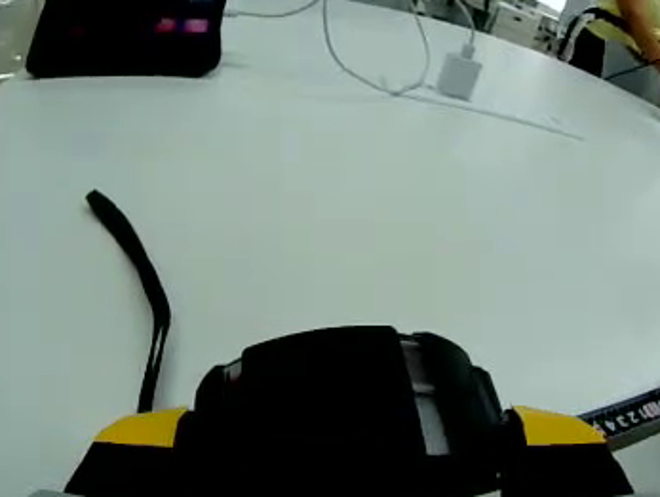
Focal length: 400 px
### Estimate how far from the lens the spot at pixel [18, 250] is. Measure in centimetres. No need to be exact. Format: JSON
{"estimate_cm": 19}

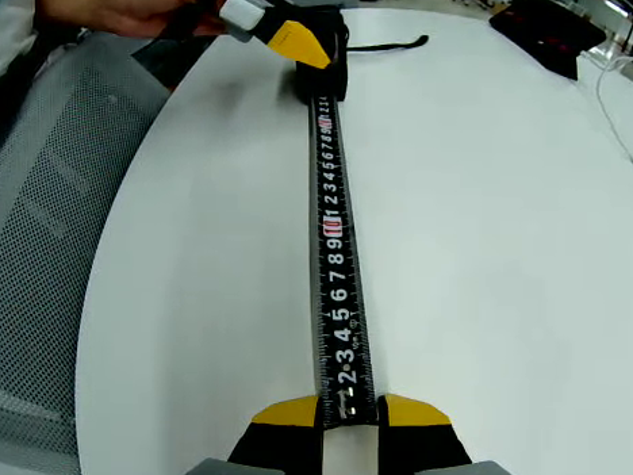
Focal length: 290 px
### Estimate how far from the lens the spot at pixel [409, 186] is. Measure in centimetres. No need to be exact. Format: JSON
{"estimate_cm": 18}

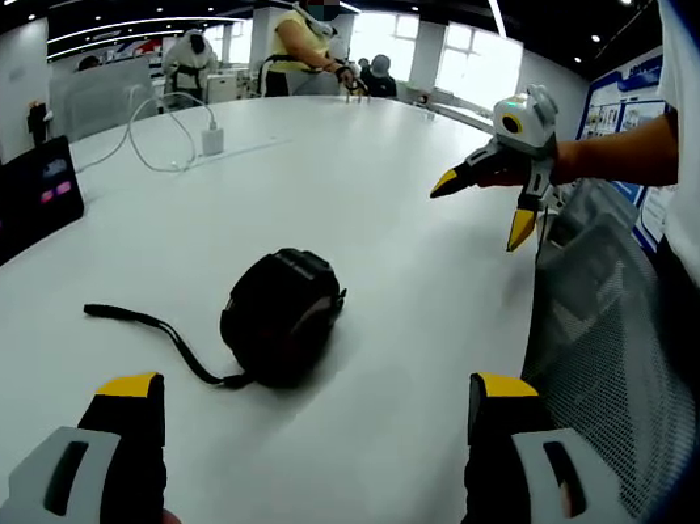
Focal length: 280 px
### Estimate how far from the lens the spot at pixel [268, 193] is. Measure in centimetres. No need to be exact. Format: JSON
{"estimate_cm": 41}

